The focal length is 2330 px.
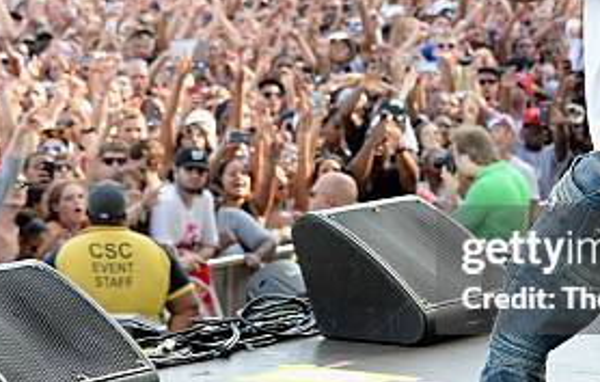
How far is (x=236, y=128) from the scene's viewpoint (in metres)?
13.6

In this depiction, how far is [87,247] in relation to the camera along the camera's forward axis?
352 inches

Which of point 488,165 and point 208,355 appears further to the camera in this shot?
point 488,165

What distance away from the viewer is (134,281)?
897cm

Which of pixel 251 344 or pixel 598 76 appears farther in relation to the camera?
pixel 251 344

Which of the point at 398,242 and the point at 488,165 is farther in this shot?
the point at 488,165

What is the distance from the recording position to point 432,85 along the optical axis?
15.9 m

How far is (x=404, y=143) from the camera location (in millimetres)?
12525

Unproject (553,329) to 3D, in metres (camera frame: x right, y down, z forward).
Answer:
(0.58, 0.31, 5.29)

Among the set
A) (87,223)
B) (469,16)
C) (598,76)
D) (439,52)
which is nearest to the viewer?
(598,76)

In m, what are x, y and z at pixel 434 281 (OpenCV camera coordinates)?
(0.46, 0.31, 7.89)

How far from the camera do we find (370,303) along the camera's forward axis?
781 centimetres

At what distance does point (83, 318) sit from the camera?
6947 millimetres

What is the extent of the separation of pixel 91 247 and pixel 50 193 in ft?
4.33

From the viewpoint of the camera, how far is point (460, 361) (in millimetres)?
7544

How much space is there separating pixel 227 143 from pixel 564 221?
658 centimetres

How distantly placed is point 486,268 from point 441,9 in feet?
42.2

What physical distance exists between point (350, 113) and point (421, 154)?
23.5 inches

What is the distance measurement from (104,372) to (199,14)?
13812 mm

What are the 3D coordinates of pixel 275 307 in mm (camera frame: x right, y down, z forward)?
(-91, 430, 8593)

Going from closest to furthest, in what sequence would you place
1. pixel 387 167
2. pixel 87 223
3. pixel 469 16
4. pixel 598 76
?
pixel 598 76 → pixel 87 223 → pixel 387 167 → pixel 469 16

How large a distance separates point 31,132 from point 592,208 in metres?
6.71

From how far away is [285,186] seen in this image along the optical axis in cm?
1221
